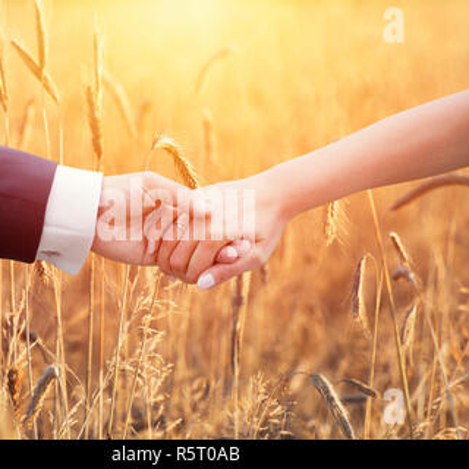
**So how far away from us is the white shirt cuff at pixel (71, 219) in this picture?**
84.7cm.

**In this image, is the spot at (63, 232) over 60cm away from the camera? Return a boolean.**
True

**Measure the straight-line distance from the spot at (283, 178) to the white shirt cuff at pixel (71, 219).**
24.2cm.

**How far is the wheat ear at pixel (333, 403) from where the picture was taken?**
75.1cm.

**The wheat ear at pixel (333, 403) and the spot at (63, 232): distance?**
30.8cm.

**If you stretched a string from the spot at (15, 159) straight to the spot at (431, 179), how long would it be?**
42.8cm.

